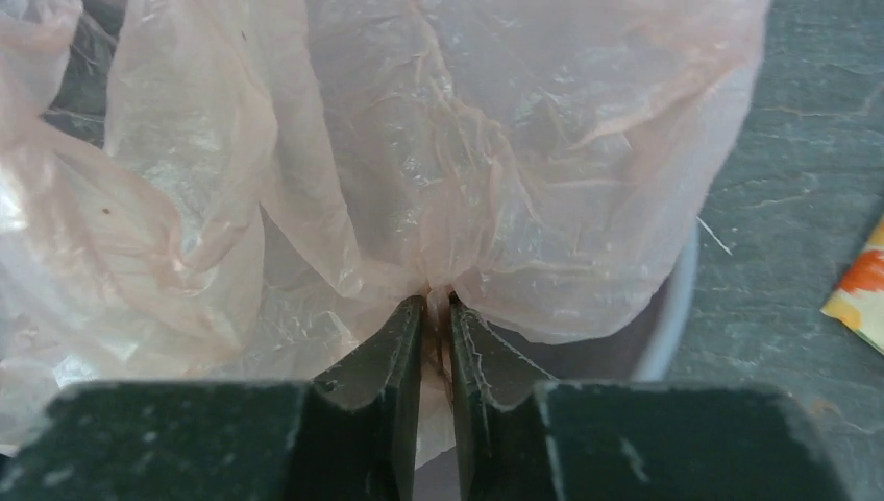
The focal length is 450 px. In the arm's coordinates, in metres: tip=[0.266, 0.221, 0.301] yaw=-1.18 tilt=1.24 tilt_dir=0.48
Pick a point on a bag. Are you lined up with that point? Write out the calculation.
Bag: pixel (238, 261)
Spot straight below the gripper: (523, 373)
Error right in the image ≈ -0.048 m
Error up in the image ≈ 0.007 m
Image right, in the arm's axes = (cos(yaw), sin(yaw)) = (cos(-1.18), sin(-1.18)) = (0.381, -0.925)
Image up, in the arm's axes = (-sin(yaw), cos(yaw)) = (0.925, 0.381)
Move = error right × image right + error up × image up = -0.048 × (0.381, -0.925) + 0.007 × (0.925, 0.381) = (-0.012, 0.047) m
Goal = tip + move = (0.266, 0.221) + (-0.012, 0.047) = (0.254, 0.268) m
Distance to move = √((-0.012)² + 0.047²) = 0.049 m
Lined up (within 0.02 m)? 0.049 ≥ 0.02, so no
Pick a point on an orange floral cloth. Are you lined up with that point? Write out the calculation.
Orange floral cloth: pixel (855, 305)
Spot straight below the gripper: (523, 373)
Error right in the image ≈ 0.257 m
Error up in the image ≈ 0.042 m
Image right, in the arm's axes = (cos(yaw), sin(yaw)) = (cos(-1.18), sin(-1.18)) = (0.381, -0.925)
Image up, in the arm's axes = (-sin(yaw), cos(yaw)) = (0.925, 0.381)
Move = error right × image right + error up × image up = 0.257 × (0.381, -0.925) + 0.042 × (0.925, 0.381) = (0.137, -0.222) m
Goal = tip + move = (0.266, 0.221) + (0.137, -0.222) = (0.403, -0.001) m
Distance to move = √(0.137² + (-0.222)²) = 0.261 m
Lined up (within 0.02 m)? 0.261 ≥ 0.02, so no
